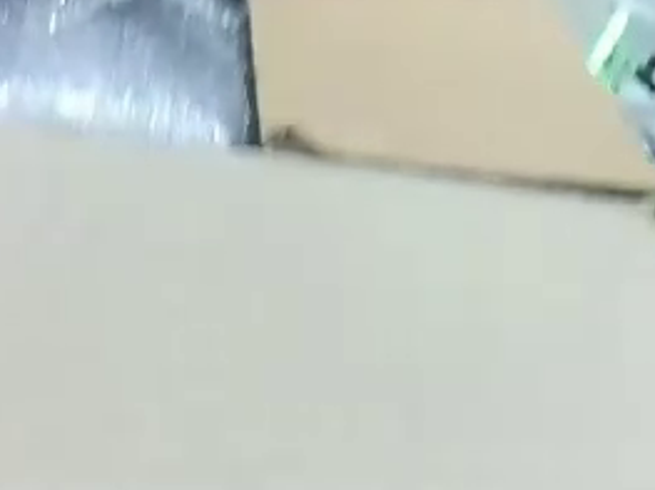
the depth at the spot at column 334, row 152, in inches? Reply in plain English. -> Relative to the camera, the spot at column 334, row 152 sits at a depth of 9.0 inches.
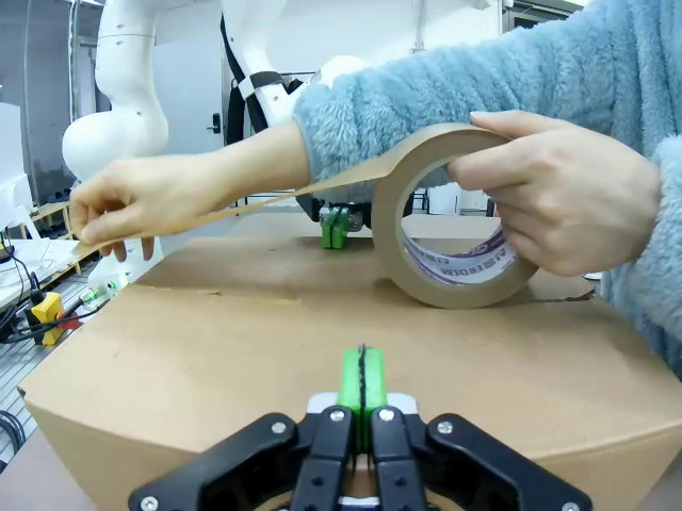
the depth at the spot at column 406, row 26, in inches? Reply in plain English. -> Relative to the camera, the spot at column 406, row 26 sits at a depth of 112.7 inches.
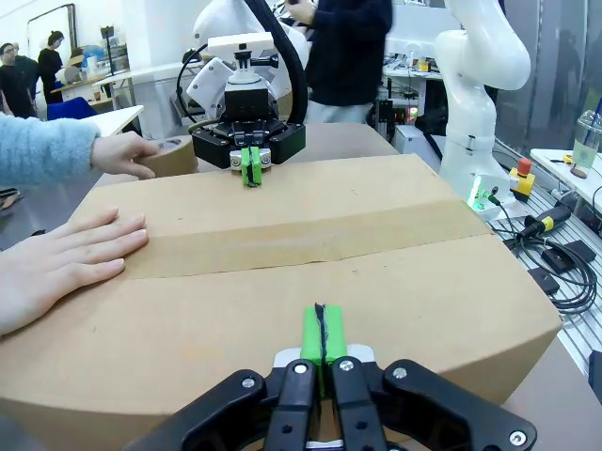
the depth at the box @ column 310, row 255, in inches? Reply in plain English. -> Relative to the camera, the box @ column 310, row 255 sits at a depth of 8.7 inches.
